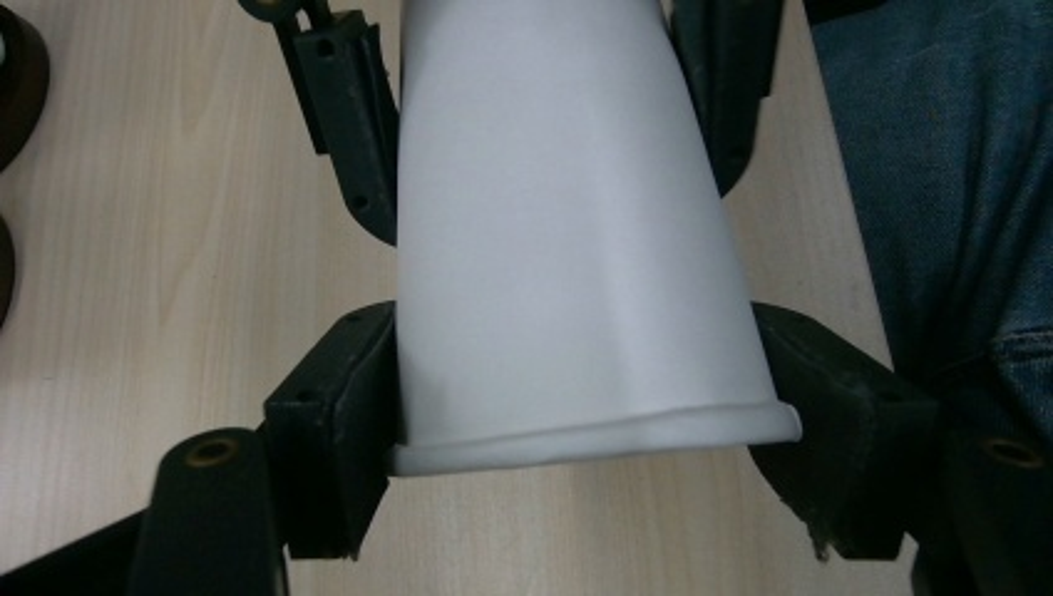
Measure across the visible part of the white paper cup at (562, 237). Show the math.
True span ≈ 5.0 cm
Endpoints: (398, 237), (728, 237)
Span in pixels = 728 - 398 = 330 px
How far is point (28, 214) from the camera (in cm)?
24.4
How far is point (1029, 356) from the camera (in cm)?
19.0
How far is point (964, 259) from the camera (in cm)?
21.8
